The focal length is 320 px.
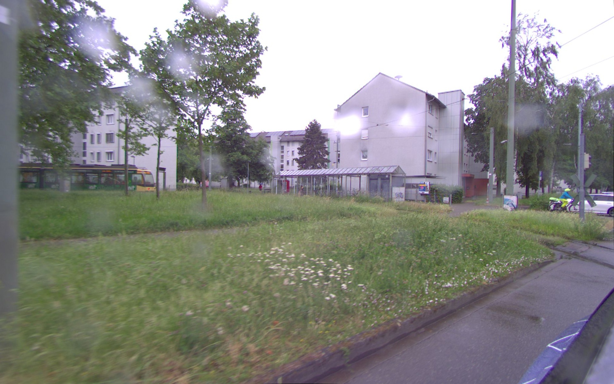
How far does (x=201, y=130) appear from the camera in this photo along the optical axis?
1450 cm

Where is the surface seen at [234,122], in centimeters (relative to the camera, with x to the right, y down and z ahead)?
(-1079, -1008, 5017)

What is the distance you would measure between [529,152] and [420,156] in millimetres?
12695

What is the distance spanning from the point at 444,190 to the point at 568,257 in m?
21.8

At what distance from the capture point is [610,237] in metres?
10.1

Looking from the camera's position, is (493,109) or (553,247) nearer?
(553,247)

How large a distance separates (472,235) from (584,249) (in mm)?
3832

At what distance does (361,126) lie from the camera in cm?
3989

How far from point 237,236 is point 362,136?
35426 mm

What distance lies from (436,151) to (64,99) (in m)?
36.6

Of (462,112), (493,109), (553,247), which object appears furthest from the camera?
(462,112)

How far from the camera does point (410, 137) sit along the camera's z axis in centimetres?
3613

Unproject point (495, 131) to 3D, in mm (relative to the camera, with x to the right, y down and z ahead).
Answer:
(16518, -4711, 27207)

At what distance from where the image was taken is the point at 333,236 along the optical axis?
6782mm

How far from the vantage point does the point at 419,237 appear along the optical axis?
244 inches

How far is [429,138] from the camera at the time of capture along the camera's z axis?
36.3m

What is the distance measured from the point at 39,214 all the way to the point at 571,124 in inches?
1798

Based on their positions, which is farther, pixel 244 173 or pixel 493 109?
pixel 244 173

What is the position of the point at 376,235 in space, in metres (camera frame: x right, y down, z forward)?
(1.44, 0.89, 6.20)

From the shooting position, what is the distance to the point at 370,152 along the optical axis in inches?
1540

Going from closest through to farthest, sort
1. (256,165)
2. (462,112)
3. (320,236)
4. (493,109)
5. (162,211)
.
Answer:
(320,236) → (162,211) → (493,109) → (462,112) → (256,165)

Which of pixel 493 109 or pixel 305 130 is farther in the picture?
pixel 305 130

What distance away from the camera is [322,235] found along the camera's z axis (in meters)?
6.80
